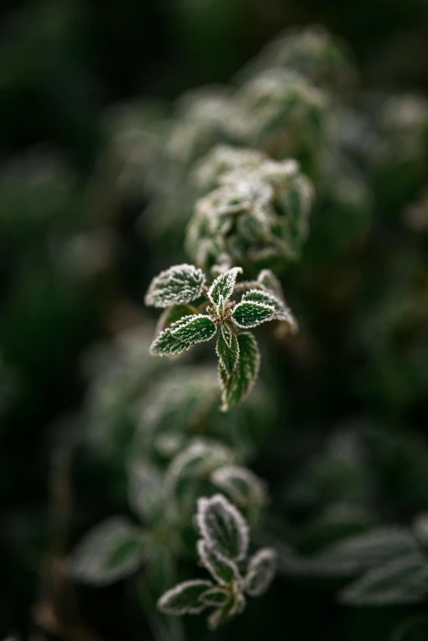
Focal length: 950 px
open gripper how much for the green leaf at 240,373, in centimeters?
1.5 cm

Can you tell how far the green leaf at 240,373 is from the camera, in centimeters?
35.7 cm

